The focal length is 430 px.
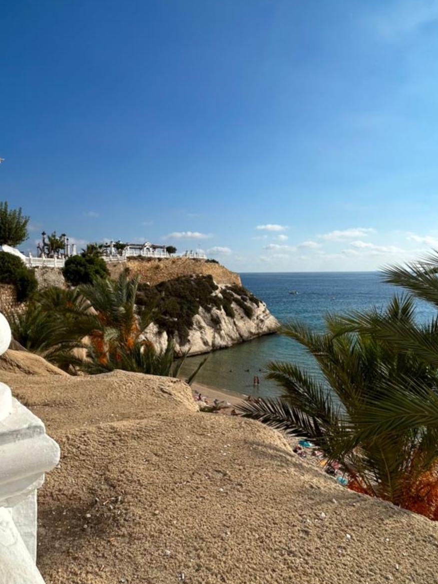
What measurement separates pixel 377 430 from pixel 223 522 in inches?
81.0

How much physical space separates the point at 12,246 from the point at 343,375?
32.7 metres

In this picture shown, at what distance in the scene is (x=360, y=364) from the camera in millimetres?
6046

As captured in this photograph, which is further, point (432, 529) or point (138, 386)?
point (138, 386)

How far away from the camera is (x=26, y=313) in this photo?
1258cm

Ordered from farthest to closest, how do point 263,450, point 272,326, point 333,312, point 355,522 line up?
point 272,326 → point 333,312 → point 263,450 → point 355,522

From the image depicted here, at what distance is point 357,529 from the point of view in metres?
3.18

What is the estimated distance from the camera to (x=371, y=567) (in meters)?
2.79

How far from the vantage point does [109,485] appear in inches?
137

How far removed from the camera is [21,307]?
71.1 ft

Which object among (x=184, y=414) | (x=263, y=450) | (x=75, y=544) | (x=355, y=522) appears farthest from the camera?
(x=184, y=414)

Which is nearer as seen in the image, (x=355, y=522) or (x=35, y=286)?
(x=355, y=522)

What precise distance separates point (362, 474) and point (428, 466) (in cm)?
83

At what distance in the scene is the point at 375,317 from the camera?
4960 millimetres

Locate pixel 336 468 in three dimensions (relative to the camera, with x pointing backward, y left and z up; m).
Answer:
(-11.86, -3.01, -4.63)

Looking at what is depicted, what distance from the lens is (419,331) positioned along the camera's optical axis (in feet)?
15.2

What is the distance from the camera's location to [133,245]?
55393 mm

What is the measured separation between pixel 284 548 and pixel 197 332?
3392 centimetres

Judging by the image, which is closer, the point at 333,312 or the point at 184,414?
the point at 184,414

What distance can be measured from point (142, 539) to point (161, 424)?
6.84ft

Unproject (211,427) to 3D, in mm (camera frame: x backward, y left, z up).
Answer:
(-4983, 112, -1544)

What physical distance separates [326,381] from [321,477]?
271 cm

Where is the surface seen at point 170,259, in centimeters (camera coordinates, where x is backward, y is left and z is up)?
(-4724, 554, 362)
